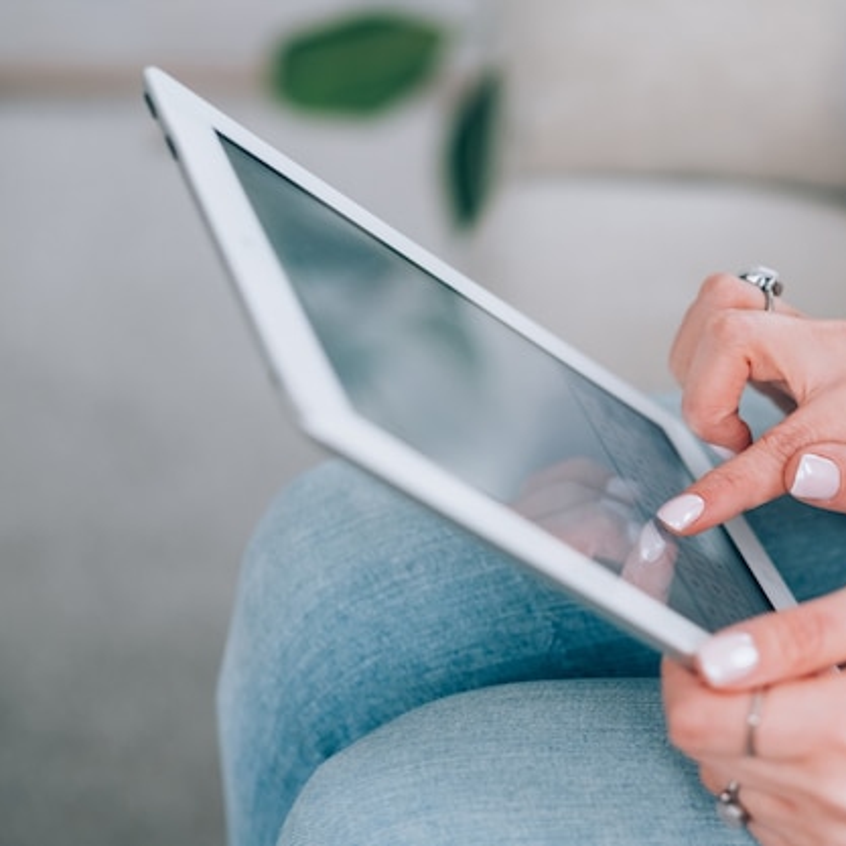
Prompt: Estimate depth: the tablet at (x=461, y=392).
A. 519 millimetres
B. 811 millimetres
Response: A. 519 millimetres

